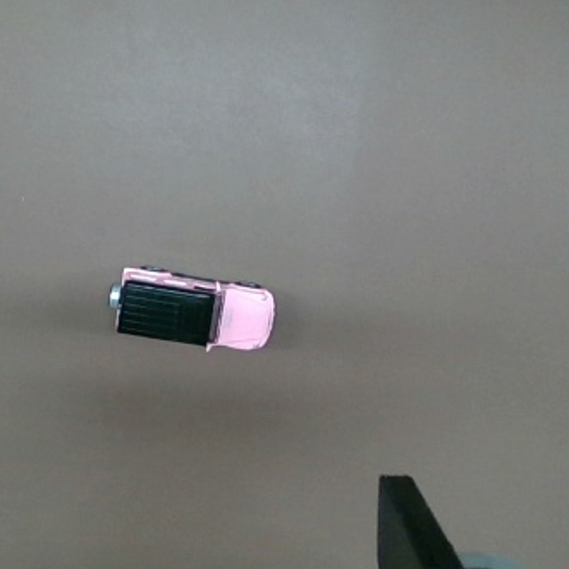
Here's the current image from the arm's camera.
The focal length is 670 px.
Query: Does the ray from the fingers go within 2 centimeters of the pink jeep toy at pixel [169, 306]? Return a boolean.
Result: false
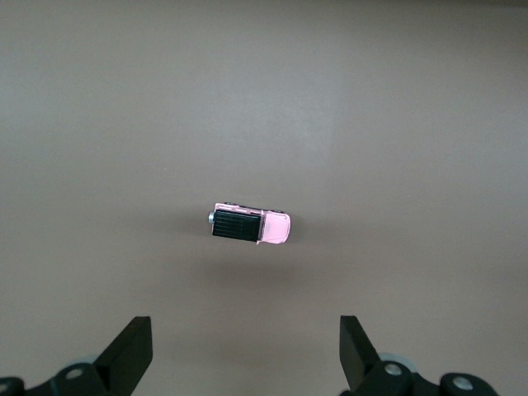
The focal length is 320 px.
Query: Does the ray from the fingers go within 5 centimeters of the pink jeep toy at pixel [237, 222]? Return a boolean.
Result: true
